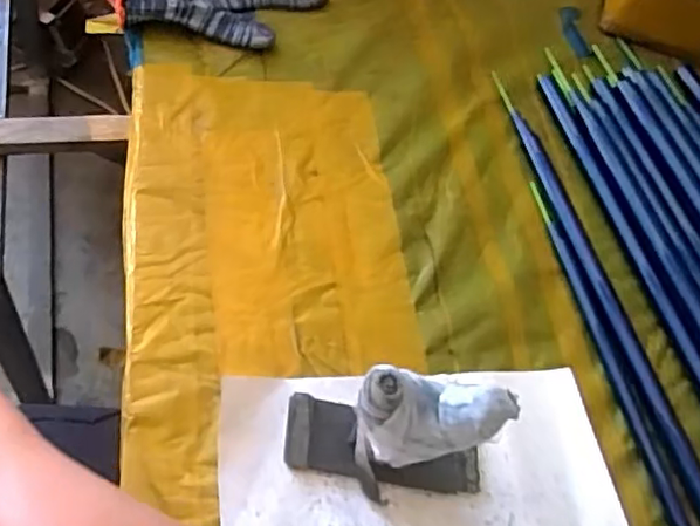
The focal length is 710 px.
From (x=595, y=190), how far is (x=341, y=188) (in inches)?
7.42

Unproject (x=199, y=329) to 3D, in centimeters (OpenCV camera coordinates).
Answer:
(-9.4, 4.0, 43.1)

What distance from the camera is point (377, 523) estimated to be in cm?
40.9

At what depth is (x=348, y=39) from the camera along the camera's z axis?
56.4 centimetres

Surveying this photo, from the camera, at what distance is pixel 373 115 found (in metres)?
0.534

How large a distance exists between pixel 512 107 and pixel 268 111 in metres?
0.190

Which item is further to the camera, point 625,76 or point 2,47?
point 2,47

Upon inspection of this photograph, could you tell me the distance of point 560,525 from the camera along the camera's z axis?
436 mm

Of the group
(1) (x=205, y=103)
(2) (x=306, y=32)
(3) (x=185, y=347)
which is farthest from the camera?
(2) (x=306, y=32)

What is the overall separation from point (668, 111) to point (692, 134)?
23mm

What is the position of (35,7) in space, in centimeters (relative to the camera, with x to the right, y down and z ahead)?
(-59.1, -48.3, 120.4)

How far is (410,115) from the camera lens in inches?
21.43

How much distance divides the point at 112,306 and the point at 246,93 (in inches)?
28.41

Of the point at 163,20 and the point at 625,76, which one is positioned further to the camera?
the point at 625,76

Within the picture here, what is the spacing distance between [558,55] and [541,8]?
58 mm

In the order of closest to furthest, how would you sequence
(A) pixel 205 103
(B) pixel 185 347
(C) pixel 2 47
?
(B) pixel 185 347
(A) pixel 205 103
(C) pixel 2 47

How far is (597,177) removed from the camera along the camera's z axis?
1.844 feet

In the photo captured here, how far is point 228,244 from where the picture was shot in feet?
1.507

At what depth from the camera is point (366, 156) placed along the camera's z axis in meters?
0.516

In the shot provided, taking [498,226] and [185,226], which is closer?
[185,226]

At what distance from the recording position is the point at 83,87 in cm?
128.1

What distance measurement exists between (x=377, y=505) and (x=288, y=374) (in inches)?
3.31

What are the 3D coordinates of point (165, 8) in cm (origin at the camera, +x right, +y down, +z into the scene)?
(-14.0, -19.5, 50.6)
